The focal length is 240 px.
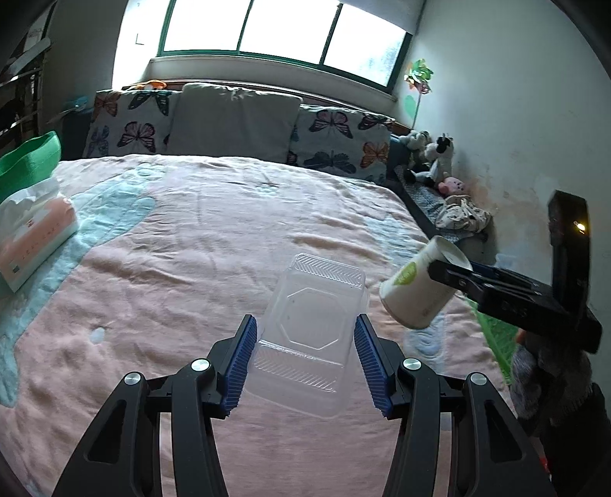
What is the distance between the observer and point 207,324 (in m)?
0.204

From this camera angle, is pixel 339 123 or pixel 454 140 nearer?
pixel 339 123

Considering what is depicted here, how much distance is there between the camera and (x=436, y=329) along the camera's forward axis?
273 mm

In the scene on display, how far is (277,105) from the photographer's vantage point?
0.954 meters

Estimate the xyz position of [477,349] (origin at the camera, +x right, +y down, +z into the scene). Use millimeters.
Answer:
(249, 142, 254)

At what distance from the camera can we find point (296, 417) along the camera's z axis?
0.160 meters

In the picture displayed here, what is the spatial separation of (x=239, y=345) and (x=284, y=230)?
263 millimetres

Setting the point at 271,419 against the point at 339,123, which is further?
the point at 339,123

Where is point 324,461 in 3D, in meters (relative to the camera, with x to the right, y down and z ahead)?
(0.016, 0.169, 0.133)

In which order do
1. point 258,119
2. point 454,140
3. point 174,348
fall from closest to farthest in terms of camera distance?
1. point 174,348
2. point 258,119
3. point 454,140

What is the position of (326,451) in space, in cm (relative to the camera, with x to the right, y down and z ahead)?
(1.8, 16.3, 14.0)

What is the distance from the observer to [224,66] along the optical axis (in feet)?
4.311

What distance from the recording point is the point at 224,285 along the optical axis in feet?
0.801

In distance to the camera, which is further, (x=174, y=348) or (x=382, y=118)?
(x=382, y=118)

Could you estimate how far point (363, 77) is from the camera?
1643mm

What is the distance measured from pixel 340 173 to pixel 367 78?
1296 mm

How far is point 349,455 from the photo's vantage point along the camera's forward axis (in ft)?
0.459

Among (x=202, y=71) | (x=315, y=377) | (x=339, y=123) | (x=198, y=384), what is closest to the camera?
(x=198, y=384)

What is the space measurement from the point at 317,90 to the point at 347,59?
454mm

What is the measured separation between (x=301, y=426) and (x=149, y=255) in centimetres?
24.8

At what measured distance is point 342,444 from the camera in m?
0.148

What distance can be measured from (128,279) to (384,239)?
1.281 feet

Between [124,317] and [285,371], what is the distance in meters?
0.182
